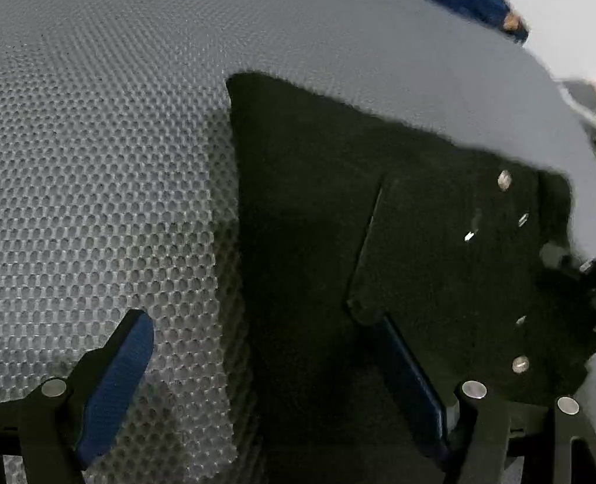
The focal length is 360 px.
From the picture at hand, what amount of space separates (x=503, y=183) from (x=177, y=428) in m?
0.18

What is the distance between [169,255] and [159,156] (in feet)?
0.16

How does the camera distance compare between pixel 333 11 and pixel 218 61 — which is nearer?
pixel 218 61

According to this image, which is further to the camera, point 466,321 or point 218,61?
point 218,61

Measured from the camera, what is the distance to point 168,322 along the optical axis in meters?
0.13

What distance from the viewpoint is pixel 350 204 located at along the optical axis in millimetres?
129

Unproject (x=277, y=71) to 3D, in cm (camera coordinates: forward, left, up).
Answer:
(21.0, 1.1, 10.8)

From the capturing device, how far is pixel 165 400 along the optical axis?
4.56 inches

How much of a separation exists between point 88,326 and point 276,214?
0.266 ft

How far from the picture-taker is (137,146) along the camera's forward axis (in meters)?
0.15

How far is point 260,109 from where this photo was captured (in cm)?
14.0

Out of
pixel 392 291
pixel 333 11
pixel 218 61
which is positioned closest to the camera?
pixel 392 291

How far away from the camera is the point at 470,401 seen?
69 mm

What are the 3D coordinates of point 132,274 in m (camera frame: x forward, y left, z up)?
(0.130, 0.064, -0.013)

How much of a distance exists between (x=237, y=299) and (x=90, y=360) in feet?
0.24

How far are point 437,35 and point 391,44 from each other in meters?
0.12

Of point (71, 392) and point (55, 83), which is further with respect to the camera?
point (55, 83)

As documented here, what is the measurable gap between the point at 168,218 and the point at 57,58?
121 millimetres

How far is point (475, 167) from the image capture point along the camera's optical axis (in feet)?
0.50

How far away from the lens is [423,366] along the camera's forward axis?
0.270 ft

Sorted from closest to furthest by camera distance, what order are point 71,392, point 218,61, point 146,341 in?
point 71,392
point 146,341
point 218,61

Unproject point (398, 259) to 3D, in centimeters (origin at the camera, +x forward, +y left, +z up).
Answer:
(12.9, -3.7, -0.7)

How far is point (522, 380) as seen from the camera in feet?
0.44
